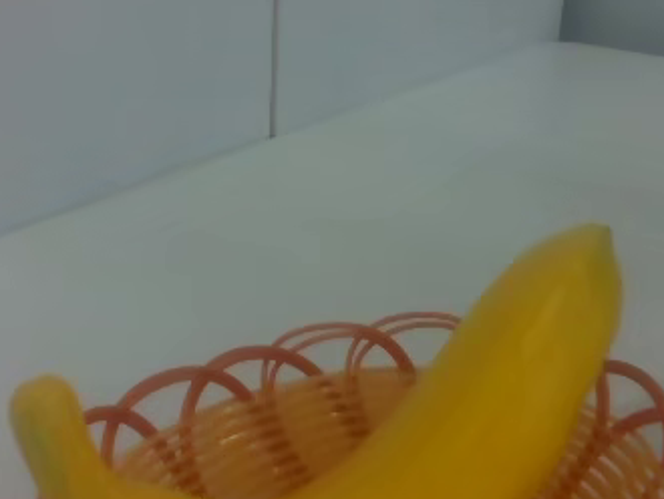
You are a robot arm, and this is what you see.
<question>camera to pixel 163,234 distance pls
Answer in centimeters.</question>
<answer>about 53.6 cm</answer>
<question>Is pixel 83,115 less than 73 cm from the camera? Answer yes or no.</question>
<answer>yes</answer>
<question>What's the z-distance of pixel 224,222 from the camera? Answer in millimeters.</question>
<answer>about 552 mm</answer>
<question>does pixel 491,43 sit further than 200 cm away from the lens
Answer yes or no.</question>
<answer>no</answer>
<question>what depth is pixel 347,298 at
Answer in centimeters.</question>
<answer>about 48.2 cm</answer>
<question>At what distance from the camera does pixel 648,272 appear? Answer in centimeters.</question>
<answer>about 52.0 cm</answer>
